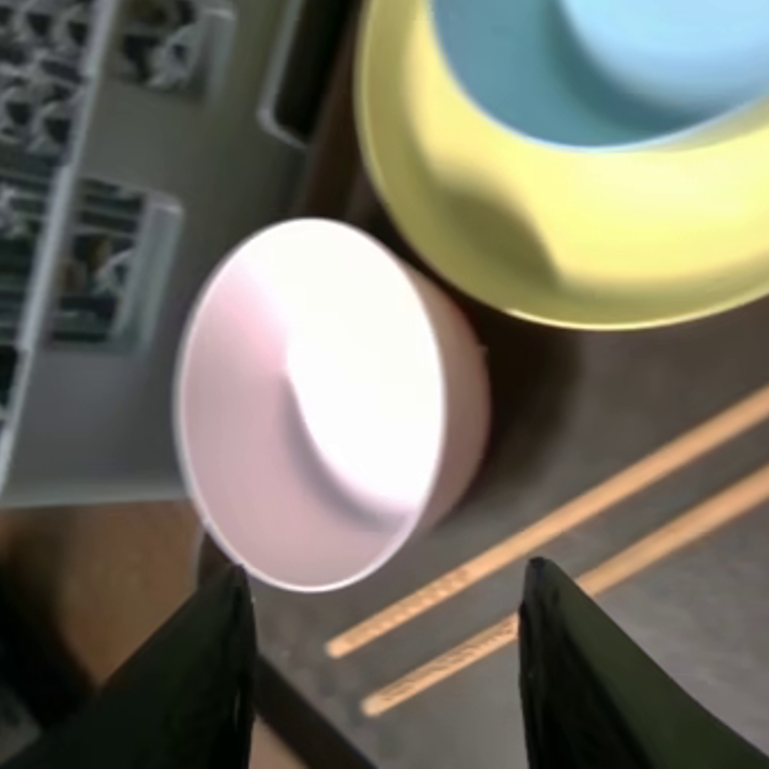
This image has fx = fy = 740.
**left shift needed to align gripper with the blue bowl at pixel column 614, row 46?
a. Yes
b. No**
b.

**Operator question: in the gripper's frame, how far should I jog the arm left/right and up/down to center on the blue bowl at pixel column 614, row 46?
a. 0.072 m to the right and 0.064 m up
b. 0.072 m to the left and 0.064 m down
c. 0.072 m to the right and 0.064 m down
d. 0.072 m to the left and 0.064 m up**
a.

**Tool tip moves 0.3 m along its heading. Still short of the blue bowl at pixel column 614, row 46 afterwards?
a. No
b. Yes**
a.

